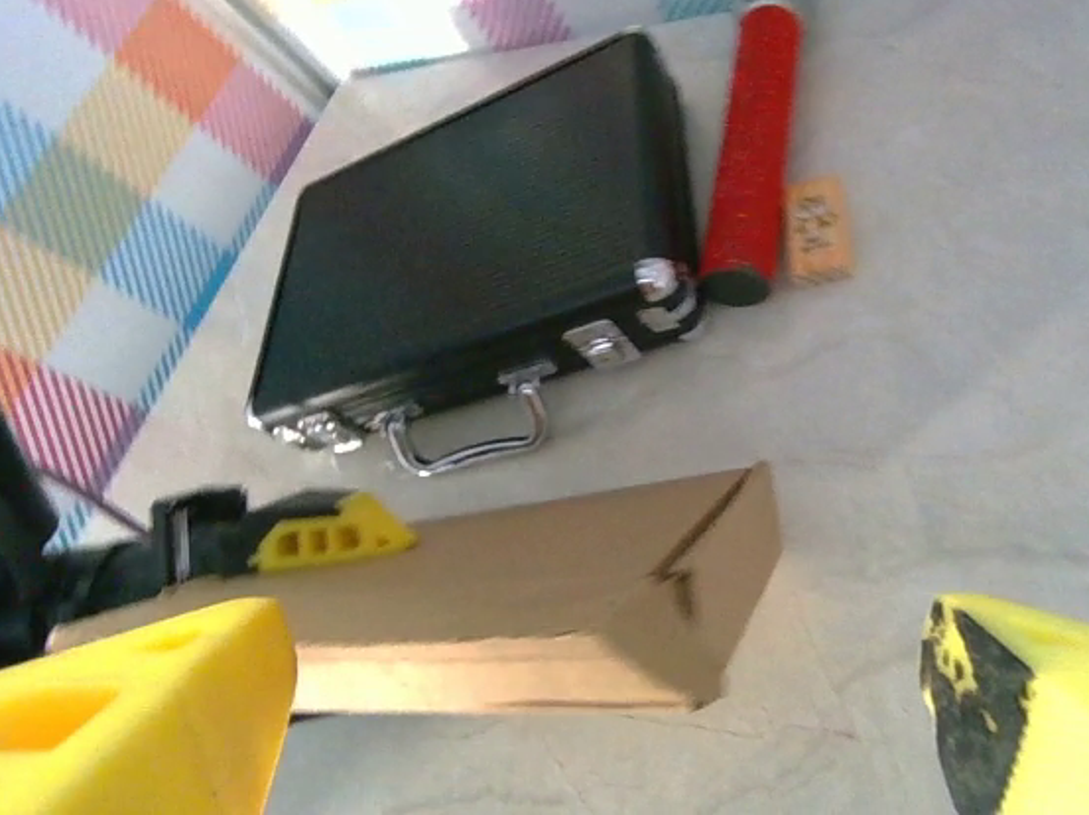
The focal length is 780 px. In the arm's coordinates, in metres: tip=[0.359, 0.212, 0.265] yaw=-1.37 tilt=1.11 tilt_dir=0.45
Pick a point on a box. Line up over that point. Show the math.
Box: at (524, 589)
Going straight down, the gripper lands at: (918, 789)
Error right in the image ≈ -0.079 m
Error up in the image ≈ 0.045 m
Image right, in the arm's axes = (cos(yaw), sin(yaw)) = (cos(-1.37), sin(-1.37)) = (0.199, -0.980)
Image up, in the arm's axes = (-sin(yaw), cos(yaw)) = (0.980, 0.199)
Move = error right × image right + error up × image up = -0.079 × (0.199, -0.980) + 0.045 × (0.980, 0.199) = (0.028, 0.086) m
Target = tip + move = (0.359, 0.212) + (0.028, 0.086) = (0.387, 0.298) m
Distance to move = √(0.028² + 0.086²) = 0.090 m
Lined up to begin with (within 0.02 m)? 0.090 ≥ 0.02, so no
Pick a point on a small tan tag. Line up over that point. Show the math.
Small tan tag: at (816, 229)
Going straight down, the gripper lands at: (918, 789)
Error right in the image ≈ 0.009 m, ignoring height (the point only appears left of the landing spot because of the viewpoint)
Error up in the image ≈ 0.252 m
Image right, in the arm's axes = (cos(yaw), sin(yaw)) = (cos(-1.37), sin(-1.37)) = (0.199, -0.980)
Image up, in the arm's axes = (-sin(yaw), cos(yaw)) = (0.980, 0.199)
Move = error right × image right + error up × image up = 0.009 × (0.199, -0.980) + 0.252 × (0.980, 0.199) = (0.249, 0.041) m
Target = tip + move = (0.359, 0.212) + (0.249, 0.041) = (0.608, 0.253) m
Distance to move = √(0.249² + 0.041²) = 0.252 m
Lined up to begin with (within 0.02 m)? 0.252 ≥ 0.02, so no
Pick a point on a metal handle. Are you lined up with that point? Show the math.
Metal handle: at (469, 455)
Going straight down, the gripper lands at: (918, 789)
Error right in the image ≈ -0.209 m
Error up in the image ≈ 0.179 m
Image right, in the arm's axes = (cos(yaw), sin(yaw)) = (cos(-1.37), sin(-1.37)) = (0.199, -0.980)
Image up, in the arm's axes = (-sin(yaw), cos(yaw)) = (0.980, 0.199)
Move = error right × image right + error up × image up = -0.209 × (0.199, -0.980) + 0.179 × (0.980, 0.199) = (0.134, 0.240) m
Target = tip + move = (0.359, 0.212) + (0.134, 0.240) = (0.493, 0.452) m
Distance to move = √(0.134² + 0.240²) = 0.275 m
Lined up (within 0.02 m)? 0.275 ≥ 0.02, so no
